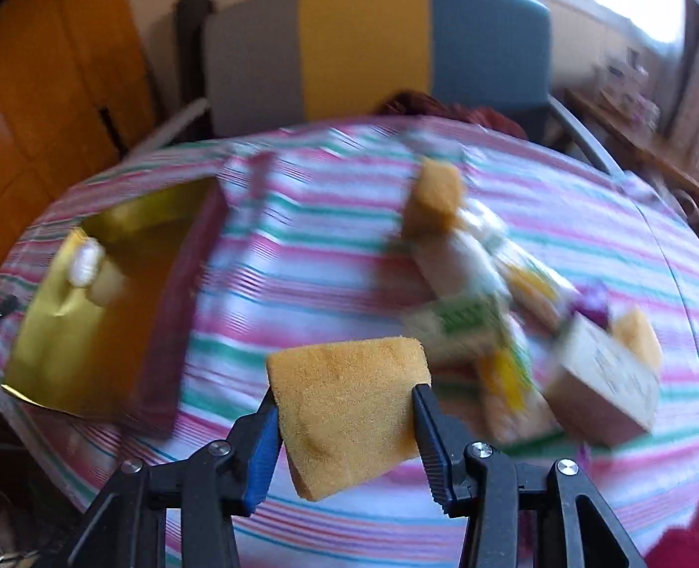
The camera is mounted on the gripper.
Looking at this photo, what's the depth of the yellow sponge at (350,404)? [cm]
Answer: around 10.3 cm
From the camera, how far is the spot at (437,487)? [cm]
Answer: around 6.5 cm
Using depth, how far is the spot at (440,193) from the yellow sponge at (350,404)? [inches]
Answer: around 7.2 in
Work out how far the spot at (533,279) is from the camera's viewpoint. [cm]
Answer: around 23.8 cm
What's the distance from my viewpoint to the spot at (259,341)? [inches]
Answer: around 9.3 in
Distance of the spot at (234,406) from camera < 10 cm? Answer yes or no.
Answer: no
